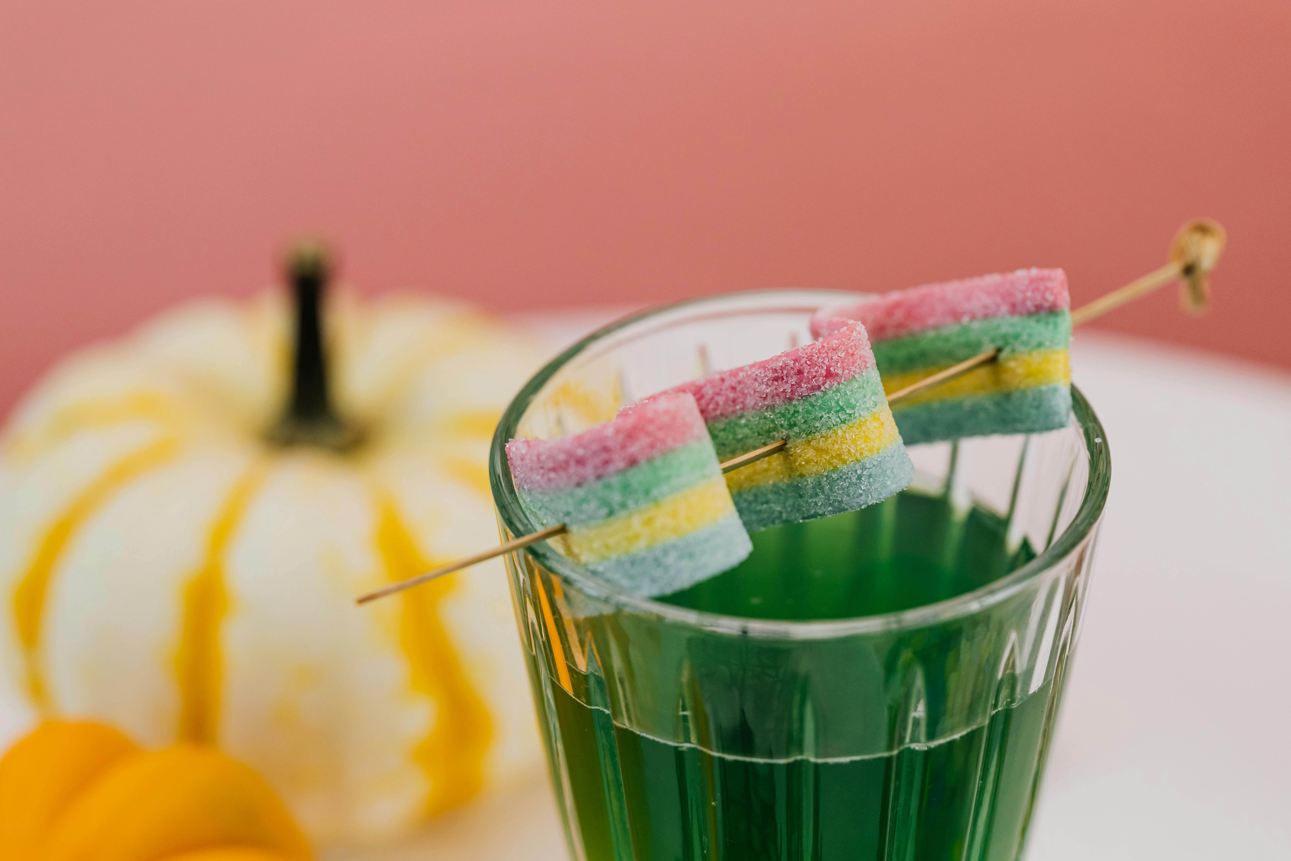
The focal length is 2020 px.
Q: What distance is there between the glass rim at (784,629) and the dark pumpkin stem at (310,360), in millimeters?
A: 167 mm
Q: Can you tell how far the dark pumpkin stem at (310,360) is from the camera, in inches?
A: 14.2 in
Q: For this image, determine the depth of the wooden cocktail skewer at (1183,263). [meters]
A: 0.266 m
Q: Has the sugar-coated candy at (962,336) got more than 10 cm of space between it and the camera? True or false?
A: true
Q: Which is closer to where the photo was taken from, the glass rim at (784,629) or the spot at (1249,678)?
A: the glass rim at (784,629)
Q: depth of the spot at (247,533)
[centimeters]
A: 33.2 cm
